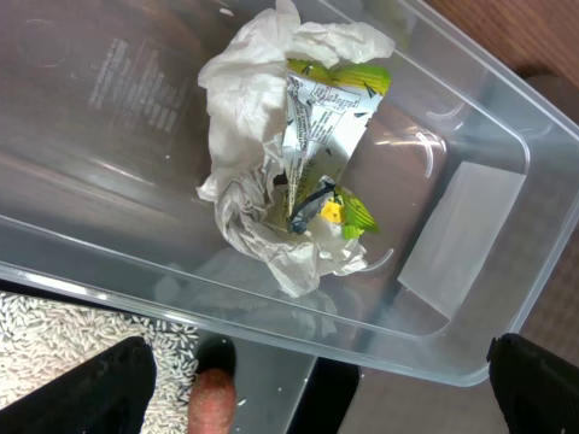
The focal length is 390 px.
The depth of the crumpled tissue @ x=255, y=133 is 0.185 m.
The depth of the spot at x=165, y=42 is 0.198 m.
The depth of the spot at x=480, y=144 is 0.227 m.
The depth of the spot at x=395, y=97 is 0.232 m.
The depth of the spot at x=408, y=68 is 0.174 m.
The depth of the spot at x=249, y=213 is 0.184 m.
